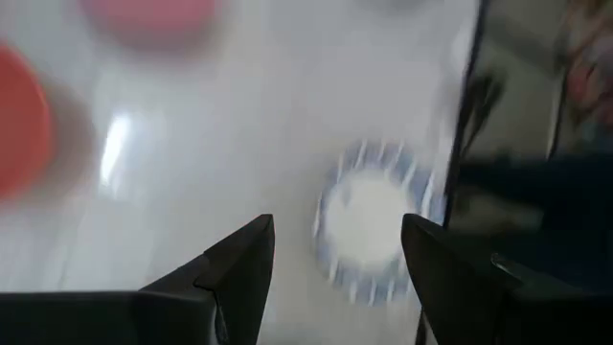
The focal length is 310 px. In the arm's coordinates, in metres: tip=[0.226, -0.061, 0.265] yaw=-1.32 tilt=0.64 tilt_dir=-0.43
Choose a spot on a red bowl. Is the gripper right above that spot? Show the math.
Red bowl: at (26, 145)
Where the gripper would land: (220, 220)
Gap right in the image ≈ -0.164 m
Gap up in the image ≈ 0.063 m
Image right, in the arm's axes = (cos(yaw), sin(yaw)) = (cos(-1.32), sin(-1.32)) = (0.248, -0.969)
Image up, in the arm's axes = (-sin(yaw), cos(yaw)) = (0.969, 0.248)
Move = gap right * image right + gap up * image up = -0.164 * (0.248, -0.969) + 0.063 * (0.969, 0.248) = (0.020, 0.175) m
Target = tip + move = (0.226, -0.061) + (0.020, 0.175) = (0.246, 0.114) m
Distance to move = sqrt(0.020^2 + 0.175^2) = 0.176 m
Lined up (within 0.02 m)? 0.176 >= 0.02, so no
